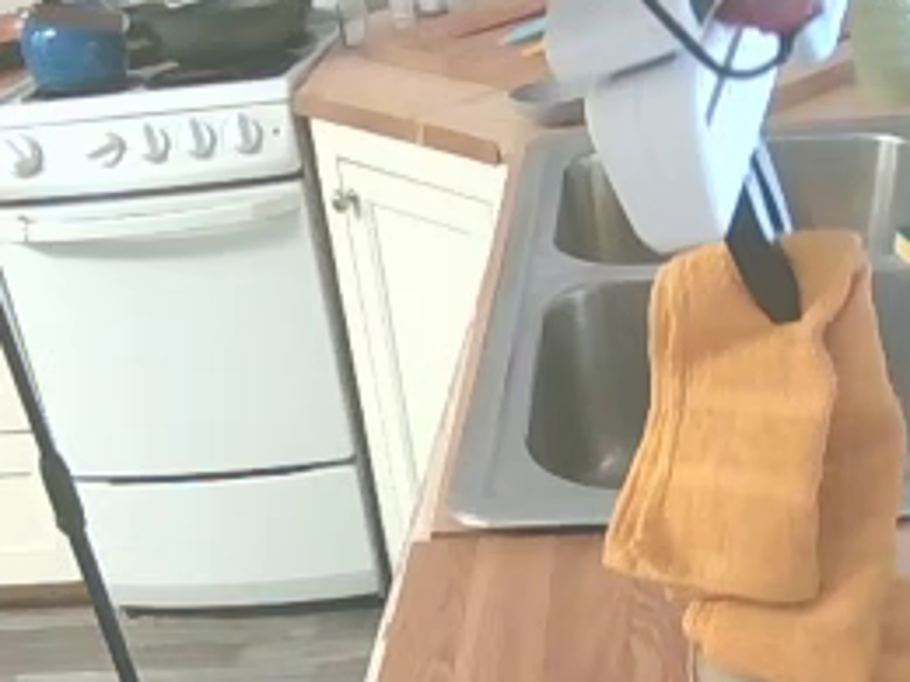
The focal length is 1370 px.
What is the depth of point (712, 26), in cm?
56.5
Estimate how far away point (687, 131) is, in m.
0.550
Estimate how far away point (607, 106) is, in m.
0.560
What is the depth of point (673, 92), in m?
0.545
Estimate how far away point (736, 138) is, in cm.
60.3
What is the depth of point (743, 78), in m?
0.624
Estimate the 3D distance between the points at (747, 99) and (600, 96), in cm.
9.7
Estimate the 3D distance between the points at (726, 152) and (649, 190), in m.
0.045
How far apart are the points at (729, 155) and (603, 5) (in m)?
0.087
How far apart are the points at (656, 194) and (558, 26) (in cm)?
7.9
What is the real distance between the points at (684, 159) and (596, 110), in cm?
4.2
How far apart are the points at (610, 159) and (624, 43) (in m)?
0.047
